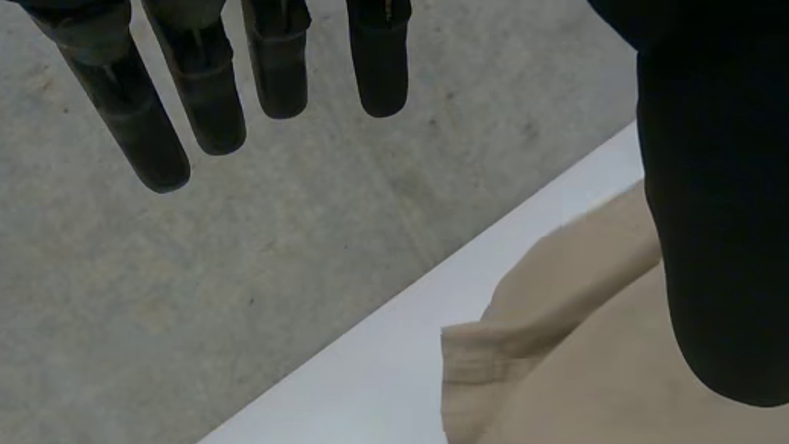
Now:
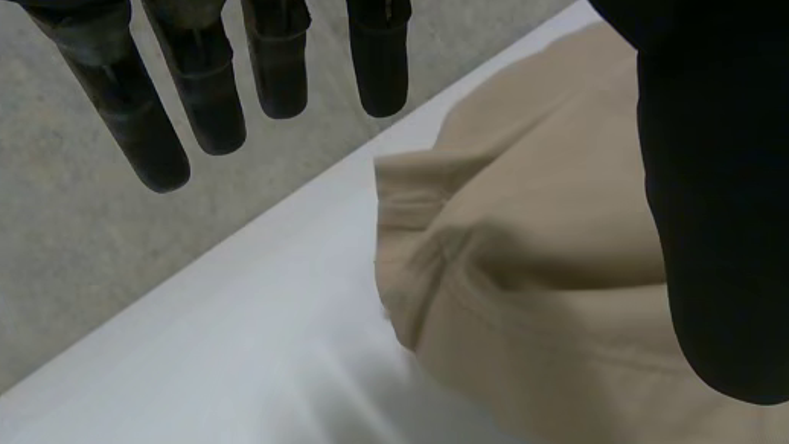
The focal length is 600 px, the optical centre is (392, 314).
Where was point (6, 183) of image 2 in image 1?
[124, 329]
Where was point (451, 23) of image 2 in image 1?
[492, 173]
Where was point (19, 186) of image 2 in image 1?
[133, 331]
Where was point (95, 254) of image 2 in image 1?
[191, 383]
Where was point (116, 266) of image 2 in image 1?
[208, 393]
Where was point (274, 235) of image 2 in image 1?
[346, 367]
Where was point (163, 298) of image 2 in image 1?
[249, 422]
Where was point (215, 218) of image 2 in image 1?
[292, 349]
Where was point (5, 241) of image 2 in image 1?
[120, 376]
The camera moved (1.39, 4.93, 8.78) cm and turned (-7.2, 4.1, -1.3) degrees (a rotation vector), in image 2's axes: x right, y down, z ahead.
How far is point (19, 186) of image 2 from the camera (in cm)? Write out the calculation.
Match in image 1: (133, 331)
Lens distortion: small
With the camera's turn undone = (133, 331) rotated by (7.2, -4.1, 1.3) degrees = (79, 248)
Parallax in y = 248 − 186 = 62 px
Pixels from centre = 248 − 314 = -66 px
Depth = (focal length × move down − pixels from centre × move ahead) ÷ parallax = (600 × 4.93 − (-66) × 8.78) ÷ 62 = (2958 − (-579.48)) ÷ 62 = 3537.48 ÷ 62 = 57.1 cm
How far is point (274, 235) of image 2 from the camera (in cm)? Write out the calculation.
Match in image 1: (346, 367)
Lens distortion: small
With the camera's turn undone = (346, 367) rotated by (7.2, -4.1, 1.3) degrees = (302, 290)
Parallax in y = 290 − 235 = 55 px
Pixels from centre = 290 − 314 = -24 px
Depth = (focal length × move down − pixels from centre × move ahead) ÷ parallax = (600 × 4.93 − (-24) × 8.78) ÷ 55 = (2958 − (-210.72)) ÷ 55 = 3168.72 ÷ 55 = 57.6 cm
